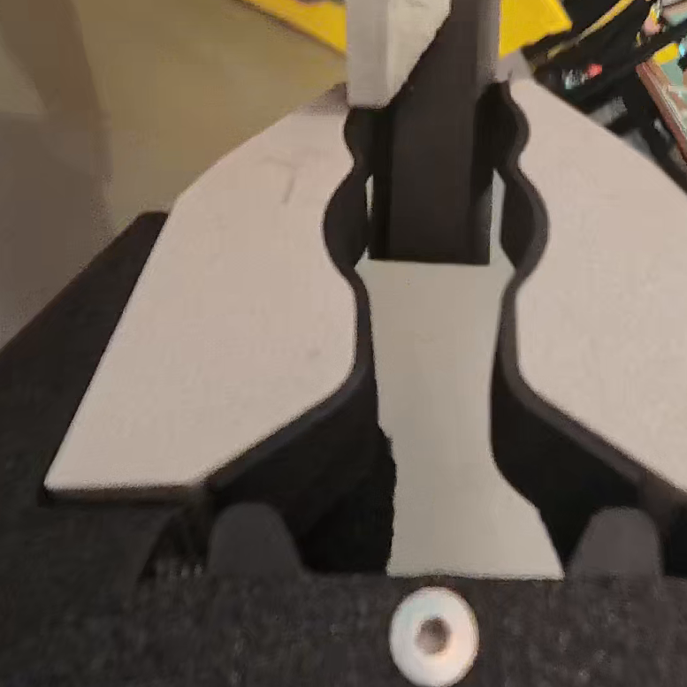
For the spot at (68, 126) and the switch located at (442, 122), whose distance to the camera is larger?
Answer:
The spot at (68, 126) is deeper.
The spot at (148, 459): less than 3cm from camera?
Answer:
No
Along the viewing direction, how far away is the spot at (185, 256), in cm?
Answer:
9.0cm, roughly.
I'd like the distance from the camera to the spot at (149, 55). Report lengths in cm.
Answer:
The camera is 24.1cm from the spot at (149, 55).
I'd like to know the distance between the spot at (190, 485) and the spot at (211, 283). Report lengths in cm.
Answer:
Somewhere around 2.5cm.
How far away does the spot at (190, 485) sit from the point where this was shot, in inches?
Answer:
Depth: 2.8in.
